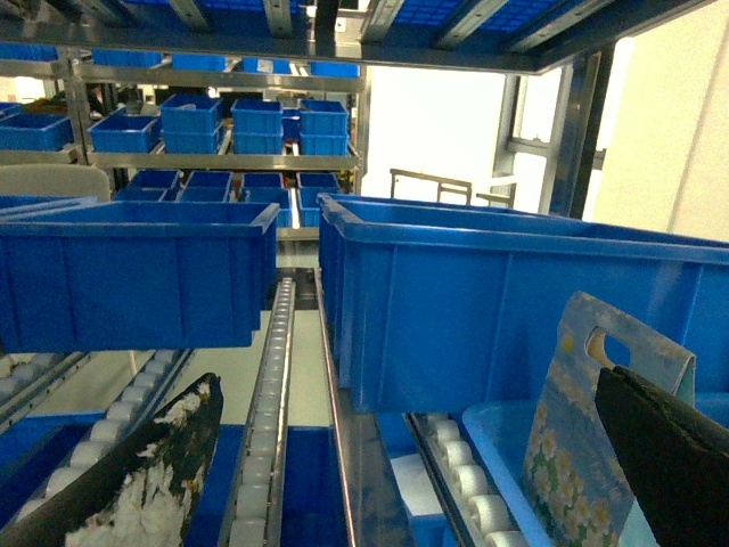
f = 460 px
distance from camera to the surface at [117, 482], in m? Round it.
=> 0.07 m
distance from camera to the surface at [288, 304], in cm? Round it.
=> 84 cm
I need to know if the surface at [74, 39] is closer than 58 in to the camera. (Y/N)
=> Y
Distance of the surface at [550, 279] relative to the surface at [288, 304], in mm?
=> 538 mm
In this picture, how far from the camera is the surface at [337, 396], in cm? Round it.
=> 44 cm
